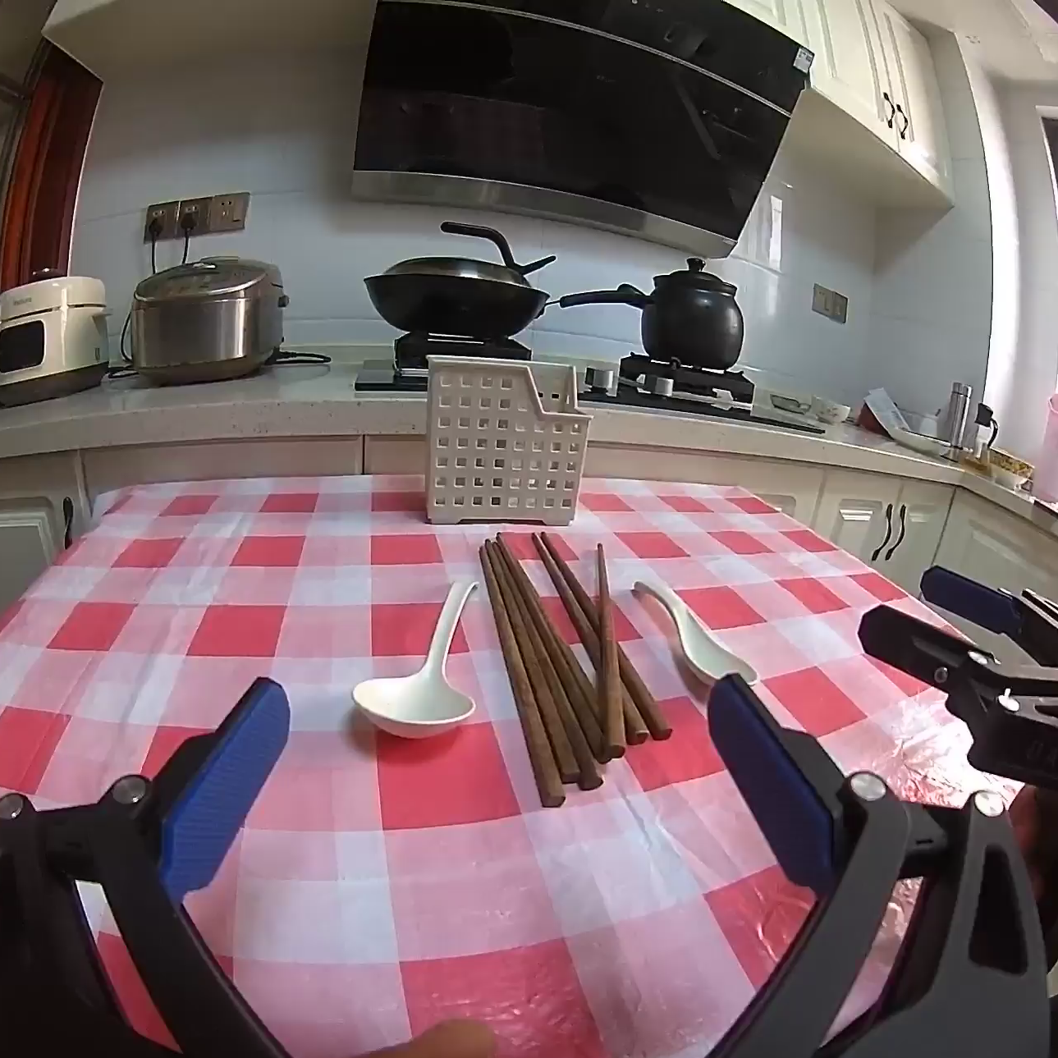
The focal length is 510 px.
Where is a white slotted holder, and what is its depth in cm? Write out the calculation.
Pixel: (507, 428)
Edges: (507, 520), (510, 360)
Size in pixels = √((510 - 507)² + (520 - 360)²) = 160 px
Real size ≈ 14.7 cm
Distance = focal length × real size / size in pixels = 510 × 14.7 / 160 = 46.9 cm
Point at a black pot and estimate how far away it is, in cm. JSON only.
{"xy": [689, 313], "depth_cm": 82.7}
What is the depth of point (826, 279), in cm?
120.6
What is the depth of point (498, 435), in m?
0.44
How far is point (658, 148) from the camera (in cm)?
80.3
